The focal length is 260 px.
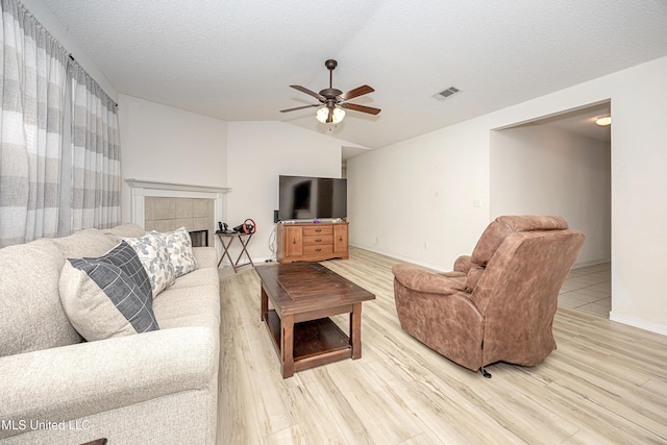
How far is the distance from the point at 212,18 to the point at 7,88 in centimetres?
138

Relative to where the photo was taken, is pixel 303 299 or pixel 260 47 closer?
pixel 303 299

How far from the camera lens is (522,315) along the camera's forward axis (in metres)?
1.61

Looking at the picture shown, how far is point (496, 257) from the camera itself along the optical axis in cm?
147

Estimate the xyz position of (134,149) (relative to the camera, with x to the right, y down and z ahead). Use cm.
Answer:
(-269, -99, 350)

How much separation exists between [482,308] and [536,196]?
3.62 meters

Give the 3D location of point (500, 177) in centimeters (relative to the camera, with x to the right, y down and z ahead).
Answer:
(242, -65, 373)

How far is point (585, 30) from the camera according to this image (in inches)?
81.0

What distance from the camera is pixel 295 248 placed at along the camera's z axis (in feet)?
15.6

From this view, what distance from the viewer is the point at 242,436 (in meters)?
1.22

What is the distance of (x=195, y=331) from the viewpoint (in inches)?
36.2

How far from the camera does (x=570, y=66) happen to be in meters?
2.48

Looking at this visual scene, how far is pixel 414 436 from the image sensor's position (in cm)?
122

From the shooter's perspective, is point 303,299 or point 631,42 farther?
point 631,42

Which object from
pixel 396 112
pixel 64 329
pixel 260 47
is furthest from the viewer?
pixel 396 112

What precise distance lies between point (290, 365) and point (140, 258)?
1227 millimetres

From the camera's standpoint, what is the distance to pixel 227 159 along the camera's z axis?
4.70 metres

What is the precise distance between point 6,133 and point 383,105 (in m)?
3.65

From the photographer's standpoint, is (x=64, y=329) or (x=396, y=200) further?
(x=396, y=200)

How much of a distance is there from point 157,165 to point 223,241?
5.17 ft

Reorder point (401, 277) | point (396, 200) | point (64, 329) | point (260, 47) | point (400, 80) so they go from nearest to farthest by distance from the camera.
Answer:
point (64, 329)
point (401, 277)
point (260, 47)
point (400, 80)
point (396, 200)

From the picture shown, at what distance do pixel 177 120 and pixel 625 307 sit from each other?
585cm

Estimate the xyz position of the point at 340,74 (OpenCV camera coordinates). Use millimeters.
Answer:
(80, -1756, 3064)
